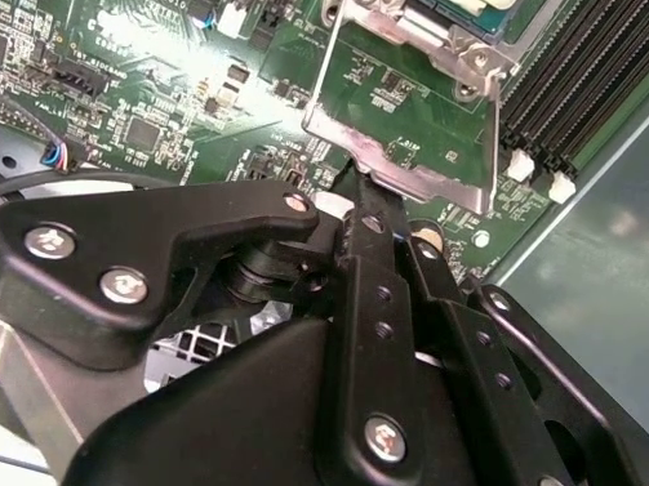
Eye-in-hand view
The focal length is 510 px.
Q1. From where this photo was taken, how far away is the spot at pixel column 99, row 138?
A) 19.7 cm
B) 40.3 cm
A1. A

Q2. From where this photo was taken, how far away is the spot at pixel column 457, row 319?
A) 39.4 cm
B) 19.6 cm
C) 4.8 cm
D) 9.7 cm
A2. D

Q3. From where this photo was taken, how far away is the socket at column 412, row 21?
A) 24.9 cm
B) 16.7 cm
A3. B

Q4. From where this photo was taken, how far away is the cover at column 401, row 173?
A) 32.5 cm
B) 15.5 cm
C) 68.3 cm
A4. B

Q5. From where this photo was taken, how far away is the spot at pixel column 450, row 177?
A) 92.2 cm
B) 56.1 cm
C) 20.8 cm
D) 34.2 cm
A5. C

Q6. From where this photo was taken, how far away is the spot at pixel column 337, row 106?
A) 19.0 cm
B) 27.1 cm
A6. A

